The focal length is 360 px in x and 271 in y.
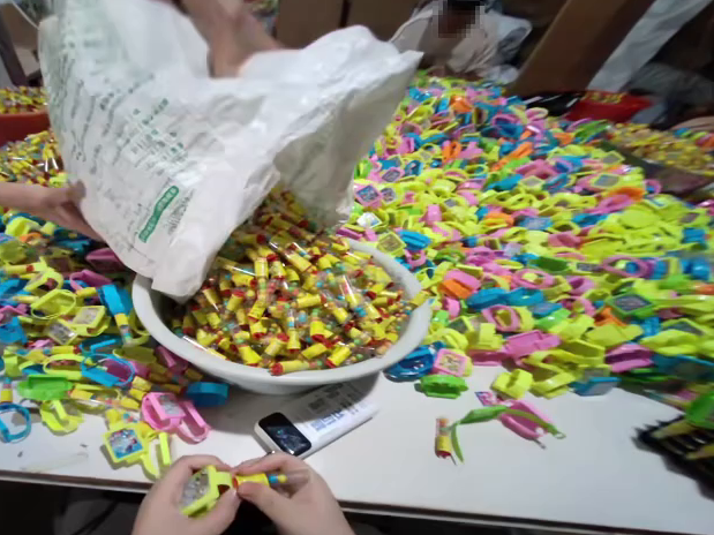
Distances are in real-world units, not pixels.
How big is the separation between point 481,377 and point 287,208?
40.2 centimetres

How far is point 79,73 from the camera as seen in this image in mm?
290

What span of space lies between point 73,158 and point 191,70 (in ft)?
0.55

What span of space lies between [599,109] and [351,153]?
1945 millimetres

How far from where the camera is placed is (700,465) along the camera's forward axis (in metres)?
0.52

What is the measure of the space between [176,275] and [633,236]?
842 millimetres

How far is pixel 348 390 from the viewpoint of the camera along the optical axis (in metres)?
0.43

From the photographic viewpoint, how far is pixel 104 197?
1.098 feet

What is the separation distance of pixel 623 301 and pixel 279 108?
59.1 centimetres

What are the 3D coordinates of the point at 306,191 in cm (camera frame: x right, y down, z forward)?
(-7.0, -12.9, 50.4)

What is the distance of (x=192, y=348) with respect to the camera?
1.061 ft

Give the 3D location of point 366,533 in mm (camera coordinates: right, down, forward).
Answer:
(19, 397, 365)

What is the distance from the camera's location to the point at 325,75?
32.4 cm

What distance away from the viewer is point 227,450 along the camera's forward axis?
1.087ft

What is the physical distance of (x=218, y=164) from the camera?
30.6cm

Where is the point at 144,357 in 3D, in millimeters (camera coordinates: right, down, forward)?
(-266, 149, 389)

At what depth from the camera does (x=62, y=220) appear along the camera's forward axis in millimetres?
379
